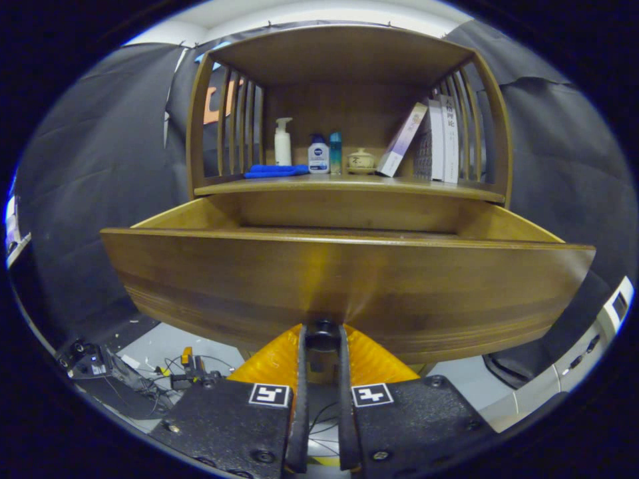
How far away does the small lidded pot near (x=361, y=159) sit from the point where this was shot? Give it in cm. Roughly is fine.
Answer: 52
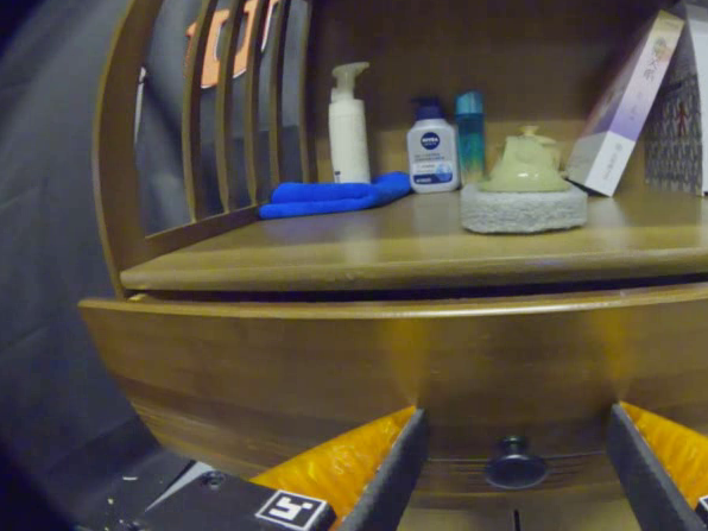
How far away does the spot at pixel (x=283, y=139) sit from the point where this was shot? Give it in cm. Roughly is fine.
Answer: 46
